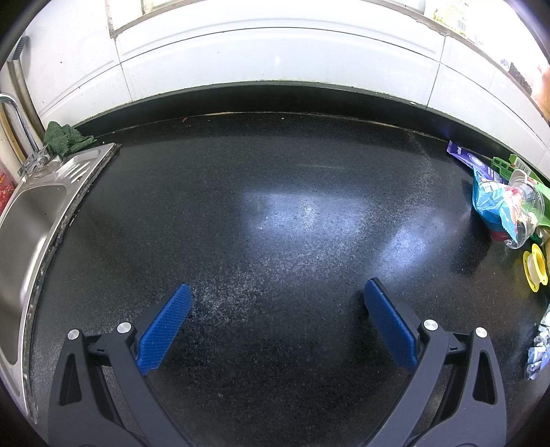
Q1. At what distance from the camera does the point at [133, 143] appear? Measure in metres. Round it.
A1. 0.23 m

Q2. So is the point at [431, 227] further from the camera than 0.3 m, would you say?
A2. nope

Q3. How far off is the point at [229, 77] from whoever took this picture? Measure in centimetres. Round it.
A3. 22 cm

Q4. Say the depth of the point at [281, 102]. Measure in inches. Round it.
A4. 9 in

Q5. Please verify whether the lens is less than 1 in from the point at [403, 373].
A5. nope

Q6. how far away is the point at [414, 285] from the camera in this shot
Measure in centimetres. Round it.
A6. 11 cm

